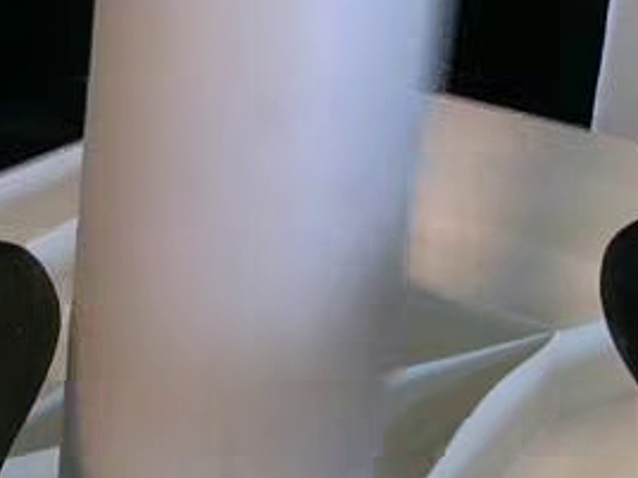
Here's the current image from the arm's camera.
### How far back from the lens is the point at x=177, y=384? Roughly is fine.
I'd say 9 centimetres.

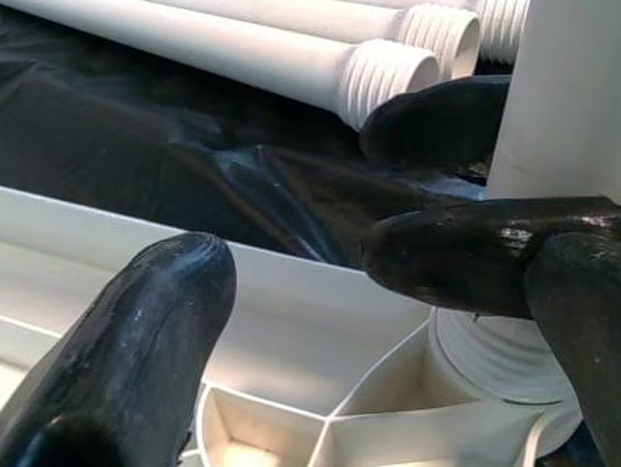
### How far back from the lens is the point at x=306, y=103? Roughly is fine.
I'd say 32 centimetres.

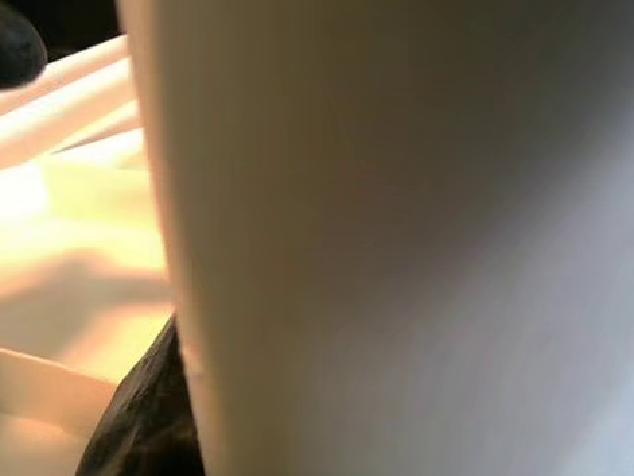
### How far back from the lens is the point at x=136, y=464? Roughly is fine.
I'd say 6 centimetres.

